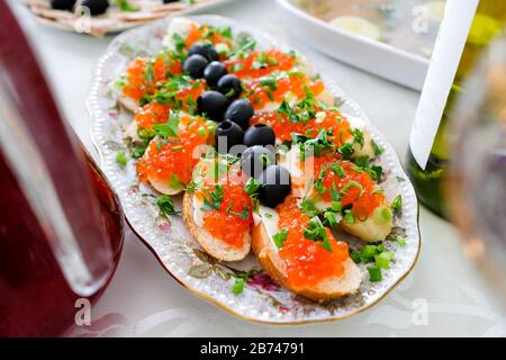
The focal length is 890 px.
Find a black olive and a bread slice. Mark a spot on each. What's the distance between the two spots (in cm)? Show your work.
Black olive: at (274, 186), depth ≈ 62.0 cm
Bread slice: at (281, 275), depth ≈ 58.7 cm
Difference across the image ≈ 5.9 cm
Depth difference = 62.0 - 58.7 = 3.3 cm
Distance = √(difference across the image² + depth difference²) = √(5.9² + 3.3²) = 6.8 cm
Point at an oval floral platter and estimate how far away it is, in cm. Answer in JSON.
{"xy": [189, 250], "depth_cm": 61.4}
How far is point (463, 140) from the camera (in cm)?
43.5
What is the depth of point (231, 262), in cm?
61.6
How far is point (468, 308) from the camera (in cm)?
61.5
